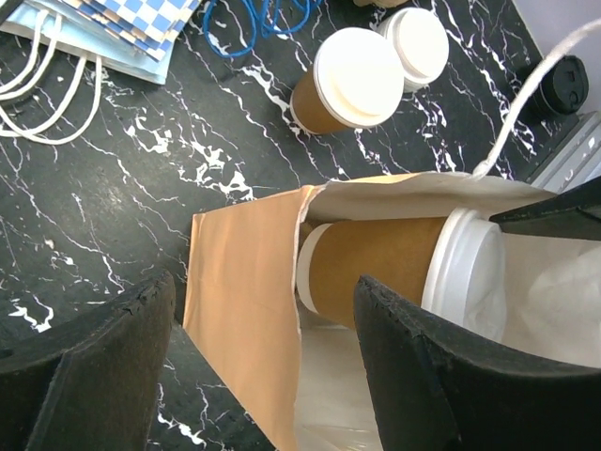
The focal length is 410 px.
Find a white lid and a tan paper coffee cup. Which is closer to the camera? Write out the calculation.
White lid: at (357, 61), depth ~ 35.6 cm
Tan paper coffee cup: at (382, 248), depth ~ 21.3 cm
Compare the depths: 21.3 < 35.6
Closer to the camera: tan paper coffee cup
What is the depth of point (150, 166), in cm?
38.6
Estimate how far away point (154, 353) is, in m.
0.122
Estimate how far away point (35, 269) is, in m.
0.348
